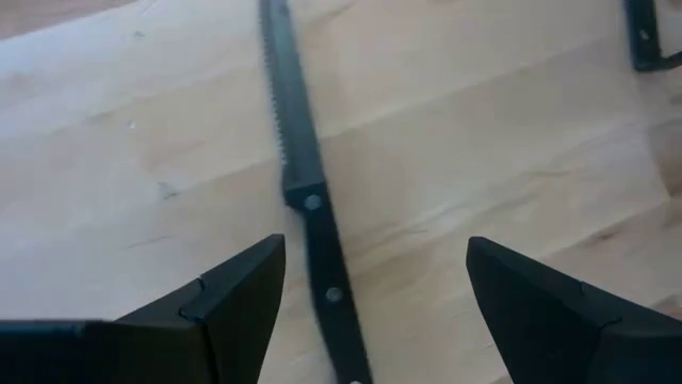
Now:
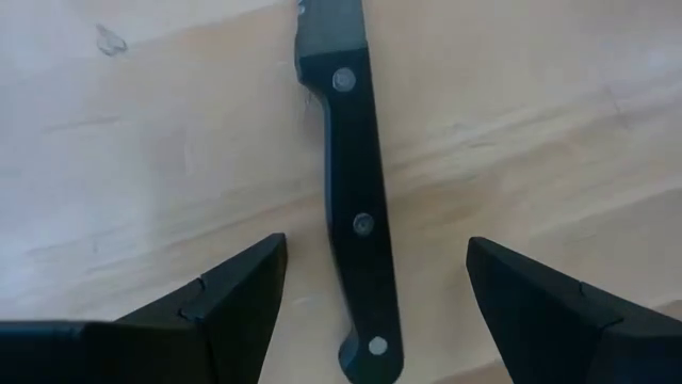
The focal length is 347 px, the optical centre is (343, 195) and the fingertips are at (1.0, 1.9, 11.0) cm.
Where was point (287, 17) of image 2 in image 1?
[276, 167]
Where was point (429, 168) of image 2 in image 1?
[379, 251]
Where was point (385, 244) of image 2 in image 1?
[351, 309]
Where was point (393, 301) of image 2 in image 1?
[362, 356]
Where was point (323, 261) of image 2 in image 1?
[309, 325]
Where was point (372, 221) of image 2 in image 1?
[340, 292]
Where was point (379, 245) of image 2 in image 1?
[346, 311]
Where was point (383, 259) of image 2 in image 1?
[350, 322]
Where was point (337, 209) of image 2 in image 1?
[315, 286]
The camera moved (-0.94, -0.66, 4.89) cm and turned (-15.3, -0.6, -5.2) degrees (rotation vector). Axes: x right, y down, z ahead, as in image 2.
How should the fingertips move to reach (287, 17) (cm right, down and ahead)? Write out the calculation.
In image 1: (276, 167)
Lens distortion: small
With the camera's turn undone = (276, 167) rotated by (15.3, 0.6, 5.2) degrees = (283, 63)
Shift in y = 63 - 17 = 46 px
Pixels from centre = 63 - 195 = -132 px
Depth = (focal length * move down - pixels from centre * move ahead) / shift = (347 * (-0.66) - (-132) * 4.89) / 46 = (-229.02 - (-645.48)) / 46 = 416.46 / 46 = 9.1 cm
Right of the camera = (x - centre x) * depth / focal length = (287 - 343) * 9.1 / 347 = -1.5 cm
Down from the camera = (y - centre y) * depth / focal length = (17 - 195) * 9.1 / 347 = -4.7 cm
From the fingertips = (right, down, depth) - fingertips = (-1.5, -4.7, 9.1) - (1.0, 1.9, 11.0) = (-2.5, -6.6, -1.9) cm
Would the fingertips close on that exact spot? no
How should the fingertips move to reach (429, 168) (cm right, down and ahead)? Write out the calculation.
In image 1: (379, 251)
Lens distortion: small
With the camera's turn undone = (379, 251) rotated by (15.3, 0.6, 5.2) degrees = (381, 161)
Shift in x = 381 - 429 = -48 px
Pixels from centre = 381 - 343 = 38 px
Depth = (focal length * move right - pixels from centre * move ahead) / shift = (347 * (-0.94) - 38 * 4.89) / (-48) = (-326.18 - 185.82) / (-48) = -512 / (-48) = 10.7 cm
Right of the camera = (x - centre x) * depth / focal length = (429 - 343) * 10.7 / 347 = 2.7 cm
Down from the camera = (y - centre y) * depth / focal length = (168 - 195) * 10.7 / 347 = -0.8 cm
From the fingertips = (right, down, depth) - fingertips = (2.7, -0.8, 10.7) - (1.0, 1.9, 11.0) = (1.7, -2.7, -0.3) cm
Would the fingertips close on that exact spot? no
